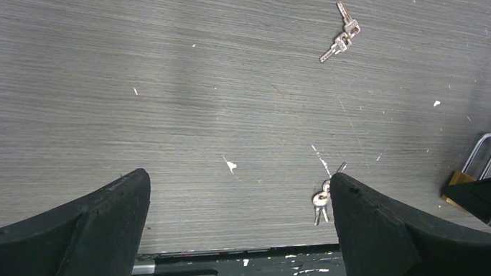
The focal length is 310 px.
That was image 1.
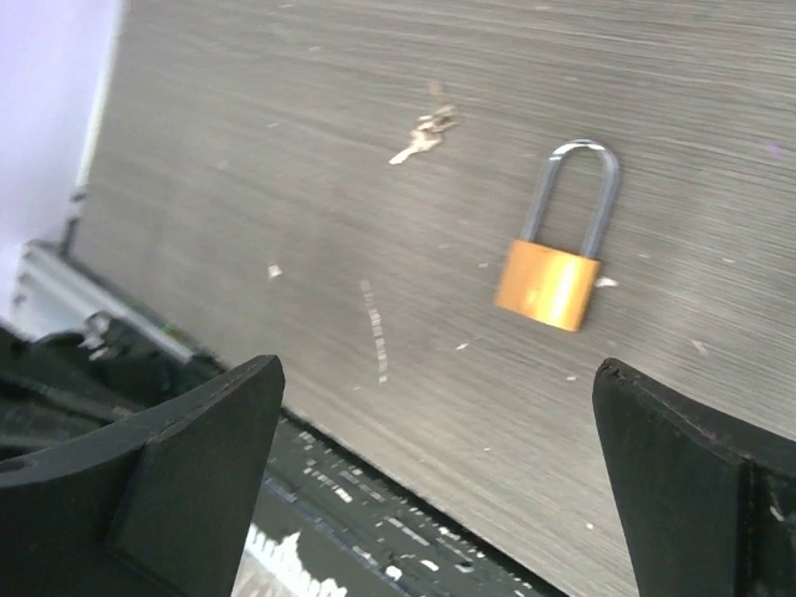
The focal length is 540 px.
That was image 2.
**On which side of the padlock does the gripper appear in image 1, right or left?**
Left.

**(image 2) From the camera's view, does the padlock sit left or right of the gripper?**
Right.

